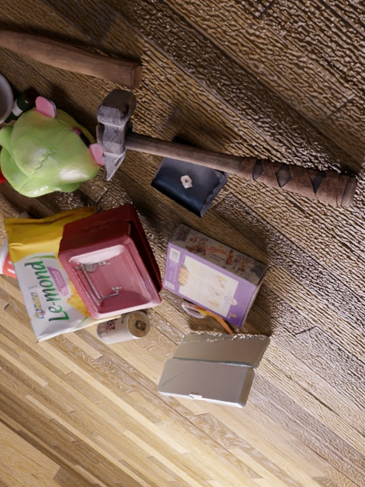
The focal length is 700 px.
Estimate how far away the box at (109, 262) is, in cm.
110.4
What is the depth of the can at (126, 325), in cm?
140.7
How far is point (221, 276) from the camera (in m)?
1.063
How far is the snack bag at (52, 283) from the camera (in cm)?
119.3
